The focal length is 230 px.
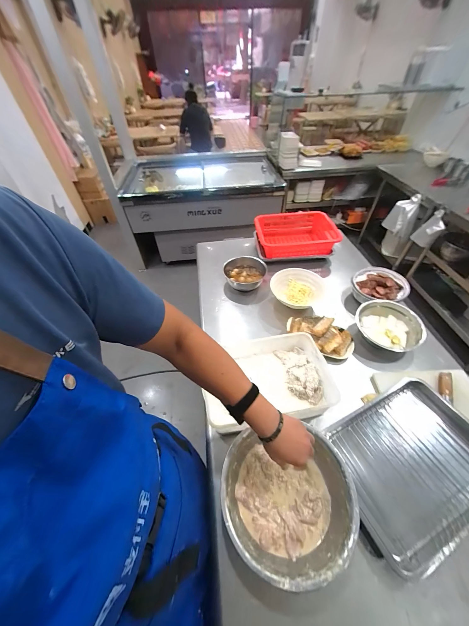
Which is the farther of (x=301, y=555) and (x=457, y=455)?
(x=457, y=455)

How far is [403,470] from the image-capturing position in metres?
0.57

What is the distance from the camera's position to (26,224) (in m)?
0.20

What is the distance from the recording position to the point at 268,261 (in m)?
1.15

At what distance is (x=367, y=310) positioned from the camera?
2.930 ft

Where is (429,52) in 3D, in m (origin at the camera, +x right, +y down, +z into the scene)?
(1.457, -1.950, 1.717)

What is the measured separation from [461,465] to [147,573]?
71.9cm

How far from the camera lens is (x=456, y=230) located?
5.147 feet

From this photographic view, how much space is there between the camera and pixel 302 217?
1.29m

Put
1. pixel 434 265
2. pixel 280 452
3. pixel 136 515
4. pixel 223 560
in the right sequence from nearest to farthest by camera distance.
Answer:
pixel 136 515, pixel 280 452, pixel 223 560, pixel 434 265

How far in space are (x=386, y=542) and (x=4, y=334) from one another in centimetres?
77.0

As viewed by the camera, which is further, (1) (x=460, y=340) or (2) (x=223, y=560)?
(1) (x=460, y=340)

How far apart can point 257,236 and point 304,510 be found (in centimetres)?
113.4

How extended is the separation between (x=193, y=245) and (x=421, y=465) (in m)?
2.19

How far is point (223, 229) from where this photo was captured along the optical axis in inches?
84.61

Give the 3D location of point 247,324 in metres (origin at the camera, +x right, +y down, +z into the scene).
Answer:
(0.054, 0.047, 0.934)

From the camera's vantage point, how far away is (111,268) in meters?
0.28

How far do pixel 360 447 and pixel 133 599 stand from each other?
0.57 metres

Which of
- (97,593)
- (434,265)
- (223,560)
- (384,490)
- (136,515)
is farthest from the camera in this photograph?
(434,265)

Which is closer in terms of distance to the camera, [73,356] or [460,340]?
[73,356]

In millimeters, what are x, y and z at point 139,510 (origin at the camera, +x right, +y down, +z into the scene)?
(-110, 228, 266)

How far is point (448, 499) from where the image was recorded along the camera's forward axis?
52.8 centimetres

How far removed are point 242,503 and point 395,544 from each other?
0.34 m
